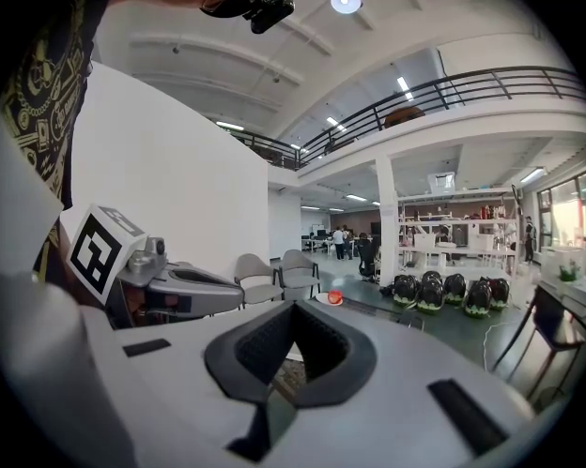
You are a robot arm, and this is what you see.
How long would a straight line from the spot at pixel column 195, row 140 to the spot at pixel column 285, row 242 be, in m?
Answer: 4.27
ok so the spot at pixel column 192, row 240 and the spot at pixel column 338, row 269, which one is further away from the camera in this shot
Answer: spot at pixel column 338, row 269
Estimate the distance from the camera to the spot at pixel column 195, row 140. Measure in m.
Answer: 1.23
Estimate depth: the spot at pixel column 331, row 118. Measure in m.
Answer: 4.65
Tell me: the spot at pixel column 305, row 249 or the spot at pixel column 285, row 242, which is nearer the camera?
Answer: spot at pixel column 285, row 242
Could you estimate how far the spot at pixel column 294, row 257 is from the camera, in m?
Answer: 2.00
Estimate how far the spot at pixel column 192, row 240 lies from the spot at pixel column 294, row 257 in the physical scene. Measure in m.
Answer: 1.30
Q: distance between the spot at pixel column 305, row 249 and the spot at pixel column 338, row 269, in m?
Answer: 2.52
